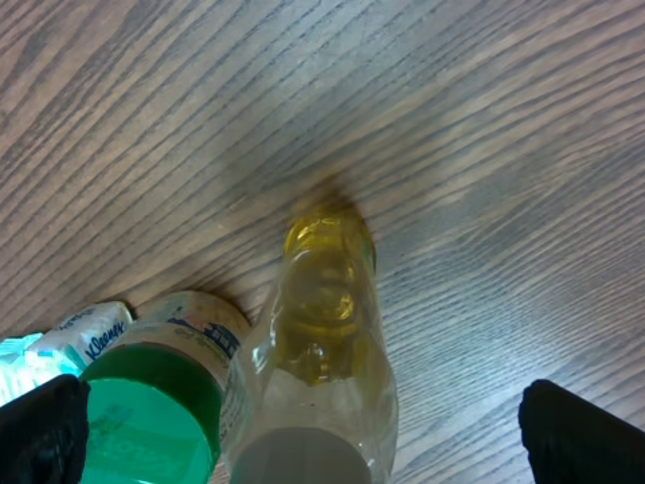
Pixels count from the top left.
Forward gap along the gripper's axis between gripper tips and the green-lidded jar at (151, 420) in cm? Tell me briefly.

Roughly 4.7 cm ahead of the tips.

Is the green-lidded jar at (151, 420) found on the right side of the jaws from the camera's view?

No

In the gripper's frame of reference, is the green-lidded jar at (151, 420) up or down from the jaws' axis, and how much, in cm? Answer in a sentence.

It's 5.7 cm down in the gripper's frame.

